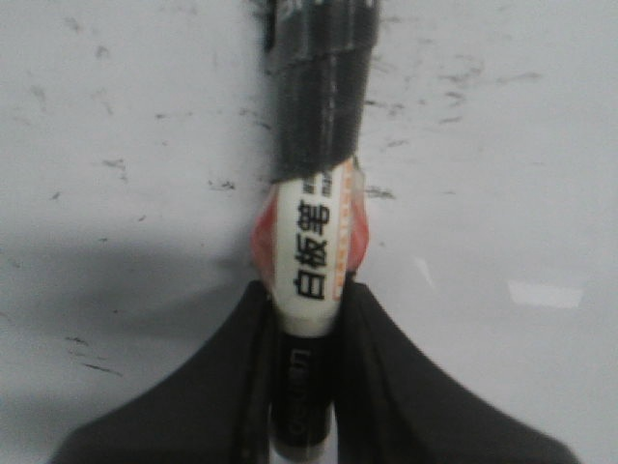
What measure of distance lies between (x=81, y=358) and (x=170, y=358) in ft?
0.100

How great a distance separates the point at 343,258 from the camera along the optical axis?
108mm

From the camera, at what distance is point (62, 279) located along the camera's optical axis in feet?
0.462

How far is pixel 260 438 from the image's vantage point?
0.270 ft

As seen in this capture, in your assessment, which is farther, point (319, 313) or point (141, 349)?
point (141, 349)

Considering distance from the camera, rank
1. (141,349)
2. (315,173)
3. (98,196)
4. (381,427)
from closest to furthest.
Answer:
(381,427)
(315,173)
(98,196)
(141,349)

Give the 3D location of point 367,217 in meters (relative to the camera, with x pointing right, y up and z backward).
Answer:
(0.015, -0.002, -0.122)

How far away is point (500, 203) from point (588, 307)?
0.141 ft

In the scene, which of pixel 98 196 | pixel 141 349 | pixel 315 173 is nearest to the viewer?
pixel 315 173

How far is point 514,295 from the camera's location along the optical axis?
13.1 centimetres

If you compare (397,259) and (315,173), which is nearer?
(315,173)

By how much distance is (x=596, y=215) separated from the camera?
0.117m

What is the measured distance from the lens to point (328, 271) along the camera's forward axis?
0.106 meters

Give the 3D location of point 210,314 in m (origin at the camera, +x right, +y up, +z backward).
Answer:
(-0.030, -0.031, -0.143)

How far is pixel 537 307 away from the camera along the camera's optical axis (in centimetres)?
13.2

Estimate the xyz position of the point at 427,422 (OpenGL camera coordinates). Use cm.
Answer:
(1.6, -2.9, -6.4)

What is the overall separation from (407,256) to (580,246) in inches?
1.69

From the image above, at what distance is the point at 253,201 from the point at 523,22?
0.072 metres

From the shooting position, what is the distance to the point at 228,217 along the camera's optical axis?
12.5cm

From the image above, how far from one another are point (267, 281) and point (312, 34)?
0.187 feet

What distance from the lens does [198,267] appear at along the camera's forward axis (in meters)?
0.134

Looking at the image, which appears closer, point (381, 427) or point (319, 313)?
point (381, 427)
